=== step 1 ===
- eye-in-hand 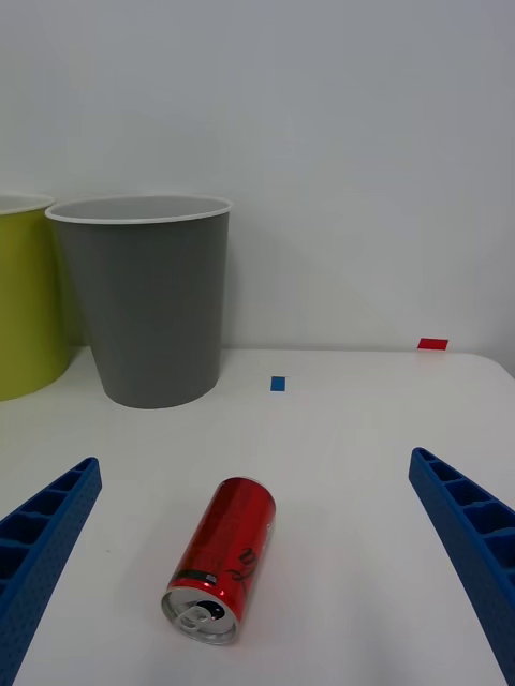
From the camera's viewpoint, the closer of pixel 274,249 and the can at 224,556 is the can at 224,556.
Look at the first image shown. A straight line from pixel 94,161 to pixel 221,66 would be 20 centimetres long.
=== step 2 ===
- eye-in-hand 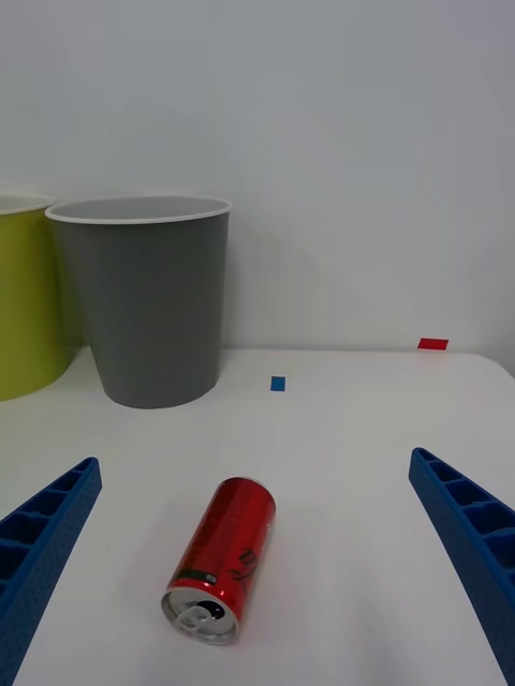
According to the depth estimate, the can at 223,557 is 28 centimetres from the camera.
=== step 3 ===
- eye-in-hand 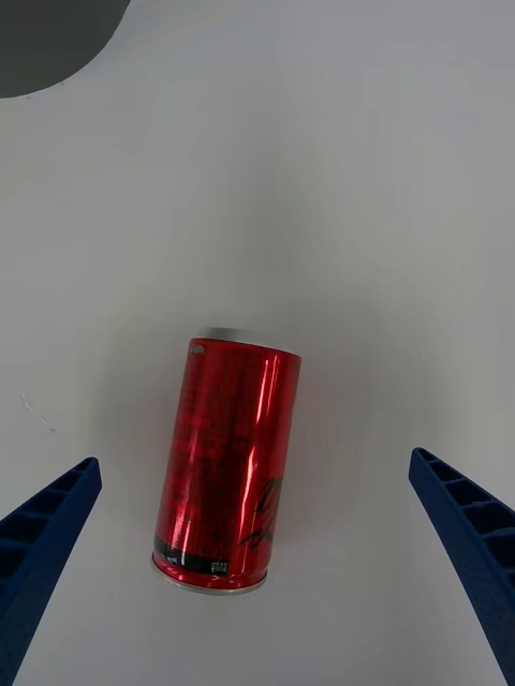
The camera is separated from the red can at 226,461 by 17 centimetres.
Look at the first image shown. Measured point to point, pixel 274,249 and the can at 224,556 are 43 centimetres apart.
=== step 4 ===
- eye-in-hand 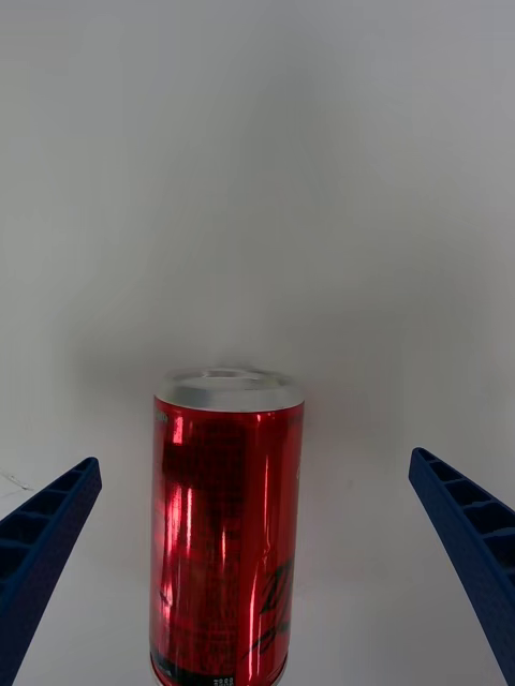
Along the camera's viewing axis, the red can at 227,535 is 13 centimetres out.
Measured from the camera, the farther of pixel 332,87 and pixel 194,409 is pixel 332,87.
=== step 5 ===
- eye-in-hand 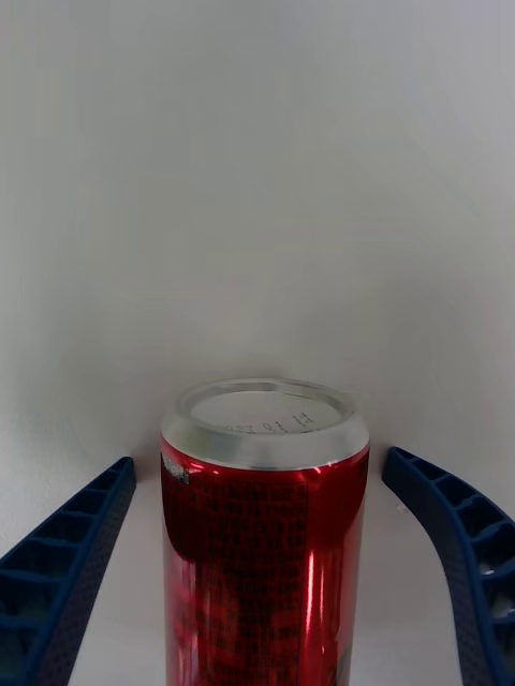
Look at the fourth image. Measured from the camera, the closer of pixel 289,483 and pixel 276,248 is pixel 289,483.
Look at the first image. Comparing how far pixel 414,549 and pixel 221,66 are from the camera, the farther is pixel 221,66.
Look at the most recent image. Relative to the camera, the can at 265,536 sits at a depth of 9 centimetres.
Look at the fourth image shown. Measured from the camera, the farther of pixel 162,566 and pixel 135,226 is pixel 135,226.
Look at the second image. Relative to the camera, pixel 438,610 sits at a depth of 30 centimetres.
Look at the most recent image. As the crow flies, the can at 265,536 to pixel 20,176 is 12 centimetres.
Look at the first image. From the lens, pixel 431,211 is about 56 centimetres away.
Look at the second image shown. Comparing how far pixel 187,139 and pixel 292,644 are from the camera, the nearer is pixel 292,644.
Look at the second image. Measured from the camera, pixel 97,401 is 53 centimetres away.
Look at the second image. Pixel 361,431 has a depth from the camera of 48 centimetres.
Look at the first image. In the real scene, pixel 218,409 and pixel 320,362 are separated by 18 centimetres, point to point.
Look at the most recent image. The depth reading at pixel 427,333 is 13 centimetres.
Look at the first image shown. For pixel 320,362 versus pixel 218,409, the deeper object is pixel 320,362.
